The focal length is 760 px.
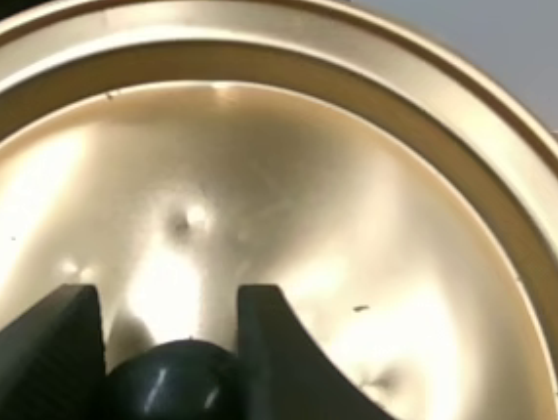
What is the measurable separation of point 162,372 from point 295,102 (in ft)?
0.197

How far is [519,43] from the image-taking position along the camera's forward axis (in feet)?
2.043

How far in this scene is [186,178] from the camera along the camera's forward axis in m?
0.151

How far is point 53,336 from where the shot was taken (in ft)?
0.344

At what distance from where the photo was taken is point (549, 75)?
25.00 inches

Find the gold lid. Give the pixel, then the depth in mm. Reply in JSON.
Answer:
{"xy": [201, 149], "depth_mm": 152}

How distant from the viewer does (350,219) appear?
14.8 cm

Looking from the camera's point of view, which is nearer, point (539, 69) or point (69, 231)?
point (69, 231)

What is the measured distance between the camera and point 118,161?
151 millimetres

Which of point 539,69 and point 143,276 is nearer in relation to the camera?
point 143,276

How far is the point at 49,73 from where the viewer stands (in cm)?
14.7

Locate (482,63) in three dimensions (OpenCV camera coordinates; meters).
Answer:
(0.178, -0.129, 0.660)

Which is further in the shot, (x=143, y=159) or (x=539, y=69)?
(x=539, y=69)

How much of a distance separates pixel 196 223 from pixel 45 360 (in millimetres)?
54

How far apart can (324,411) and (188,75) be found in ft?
0.297

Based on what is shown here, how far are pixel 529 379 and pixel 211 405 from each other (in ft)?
0.189

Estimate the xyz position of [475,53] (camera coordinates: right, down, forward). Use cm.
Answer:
(17.0, -13.6, 65.6)

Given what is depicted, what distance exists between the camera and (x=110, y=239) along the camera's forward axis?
0.150 m
